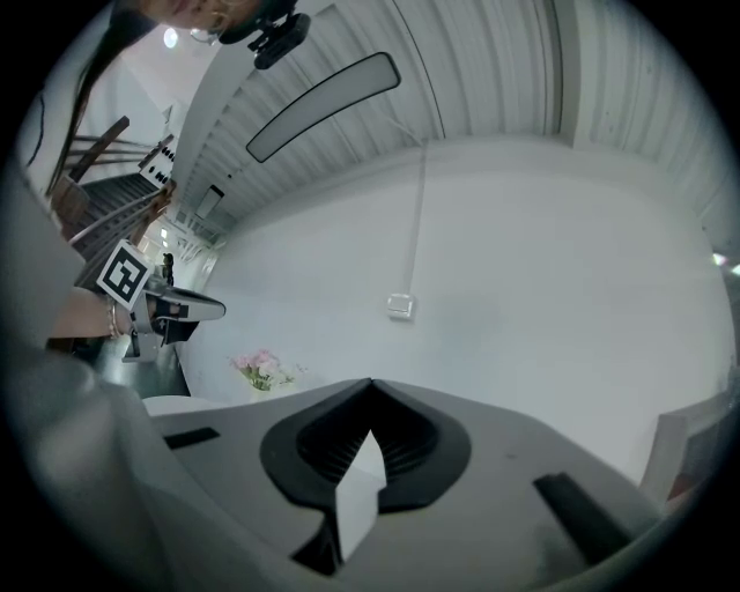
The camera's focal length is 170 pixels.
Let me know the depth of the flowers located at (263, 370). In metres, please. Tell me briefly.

Looking through the camera, the flowers located at (263, 370) is about 0.447 m away.

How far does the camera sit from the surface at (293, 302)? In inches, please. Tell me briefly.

From where the picture was taken, the surface at (293, 302) is about 35.5 in away.

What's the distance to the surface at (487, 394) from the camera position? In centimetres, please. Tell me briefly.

The distance from the camera to the surface at (487, 394) is 40.2 cm.

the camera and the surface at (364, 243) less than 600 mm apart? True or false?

False

